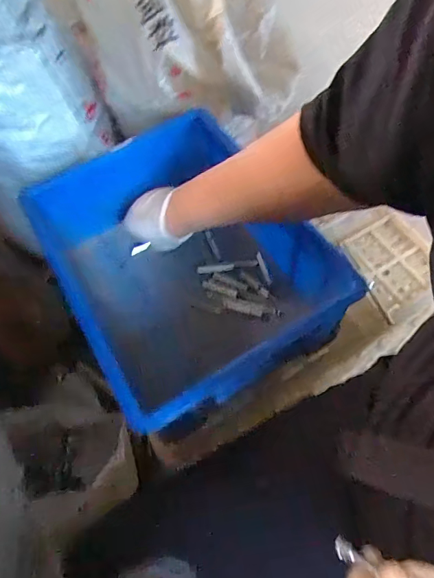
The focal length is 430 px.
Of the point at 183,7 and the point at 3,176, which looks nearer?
the point at 183,7

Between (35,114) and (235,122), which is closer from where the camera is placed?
(35,114)

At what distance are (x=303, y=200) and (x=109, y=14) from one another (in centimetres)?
38.5

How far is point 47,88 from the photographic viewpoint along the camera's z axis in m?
0.641

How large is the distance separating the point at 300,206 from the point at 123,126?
0.497 meters

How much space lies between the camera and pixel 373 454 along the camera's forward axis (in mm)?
283

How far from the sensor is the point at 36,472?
0.635m

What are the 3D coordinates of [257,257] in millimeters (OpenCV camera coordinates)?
(54, -42, 580)

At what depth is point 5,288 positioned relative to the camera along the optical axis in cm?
66.3

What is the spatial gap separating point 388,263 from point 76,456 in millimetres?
546

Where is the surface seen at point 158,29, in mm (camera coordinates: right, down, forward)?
(-74, -331, 548)

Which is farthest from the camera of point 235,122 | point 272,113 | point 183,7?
point 235,122

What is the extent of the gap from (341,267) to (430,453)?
224 mm

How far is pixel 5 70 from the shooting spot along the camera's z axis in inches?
23.15

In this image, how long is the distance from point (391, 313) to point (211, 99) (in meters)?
0.404

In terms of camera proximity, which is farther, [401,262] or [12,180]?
[12,180]

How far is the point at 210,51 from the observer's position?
1.860ft

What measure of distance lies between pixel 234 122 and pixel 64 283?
0.380m

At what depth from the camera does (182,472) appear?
0.399 meters

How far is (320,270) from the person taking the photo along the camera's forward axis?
472mm

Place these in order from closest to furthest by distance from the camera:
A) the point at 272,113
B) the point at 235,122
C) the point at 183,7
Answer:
the point at 183,7 → the point at 272,113 → the point at 235,122

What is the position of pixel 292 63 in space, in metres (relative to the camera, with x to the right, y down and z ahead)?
(0.117, -0.347, 0.661)

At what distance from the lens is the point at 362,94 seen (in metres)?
0.275
